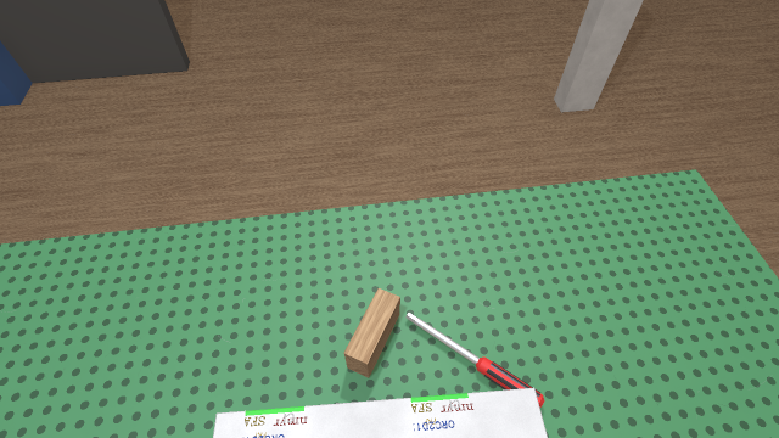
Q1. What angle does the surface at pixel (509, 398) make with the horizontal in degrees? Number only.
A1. 0

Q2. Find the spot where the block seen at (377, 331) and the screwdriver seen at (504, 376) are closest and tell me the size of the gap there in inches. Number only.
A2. 0.3

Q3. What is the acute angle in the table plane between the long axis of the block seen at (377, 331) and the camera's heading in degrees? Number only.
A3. 25

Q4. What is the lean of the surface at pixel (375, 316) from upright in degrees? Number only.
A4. 90

